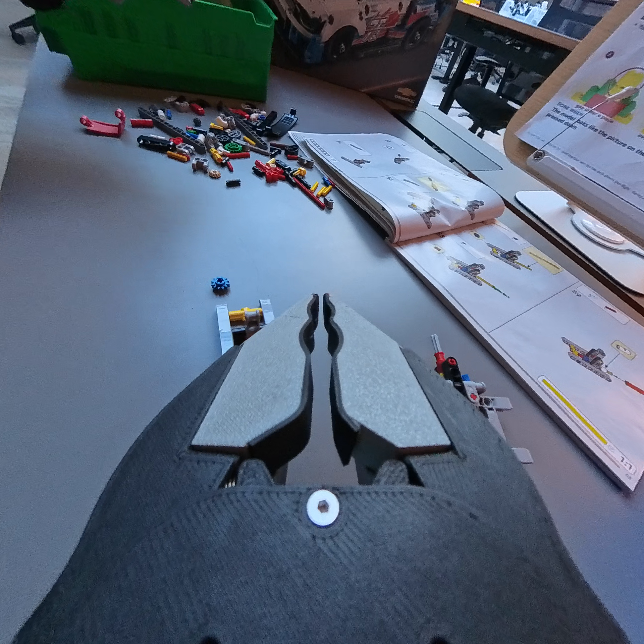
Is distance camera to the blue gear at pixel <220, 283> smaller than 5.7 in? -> No.
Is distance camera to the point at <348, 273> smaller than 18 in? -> Yes.
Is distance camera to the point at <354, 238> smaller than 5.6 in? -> No.
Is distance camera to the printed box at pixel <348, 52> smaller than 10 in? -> No.
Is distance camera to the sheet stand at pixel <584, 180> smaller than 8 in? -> No.
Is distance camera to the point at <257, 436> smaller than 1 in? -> No.
